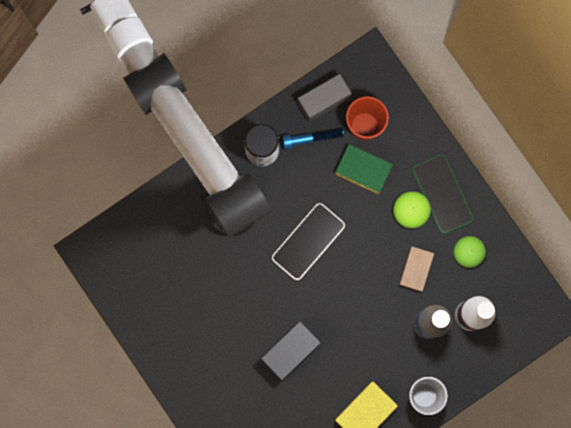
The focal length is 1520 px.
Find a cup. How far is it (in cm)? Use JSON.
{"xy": [367, 118], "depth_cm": 301.7}
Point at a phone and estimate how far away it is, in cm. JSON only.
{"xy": [442, 193], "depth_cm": 299.7}
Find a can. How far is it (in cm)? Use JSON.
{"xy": [261, 144], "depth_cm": 289.1}
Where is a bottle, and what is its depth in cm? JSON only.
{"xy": [432, 322], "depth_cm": 276.9}
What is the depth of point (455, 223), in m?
2.99
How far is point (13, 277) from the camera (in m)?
3.90
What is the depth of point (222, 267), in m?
2.99
